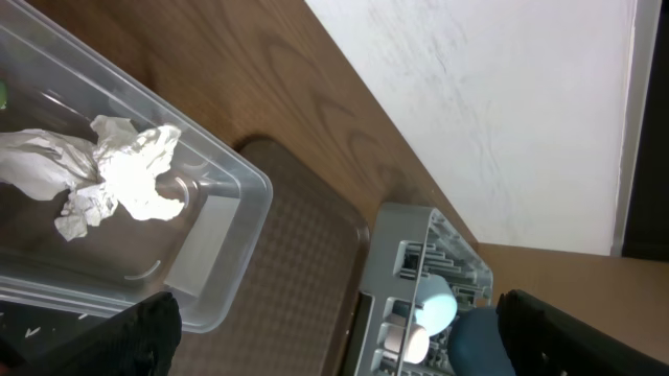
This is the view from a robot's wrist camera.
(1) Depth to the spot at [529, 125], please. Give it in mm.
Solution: The camera is 566 mm from the spot at [529, 125].
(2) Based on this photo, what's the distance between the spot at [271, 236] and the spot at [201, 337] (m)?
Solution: Roughly 0.133 m.
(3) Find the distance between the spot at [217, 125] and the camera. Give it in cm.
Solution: Looks like 36.5 cm.
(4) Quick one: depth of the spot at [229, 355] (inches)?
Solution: I'd estimate 14.8 in.
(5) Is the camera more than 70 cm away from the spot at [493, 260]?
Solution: Yes.
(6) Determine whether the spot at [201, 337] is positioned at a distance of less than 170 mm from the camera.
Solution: No.
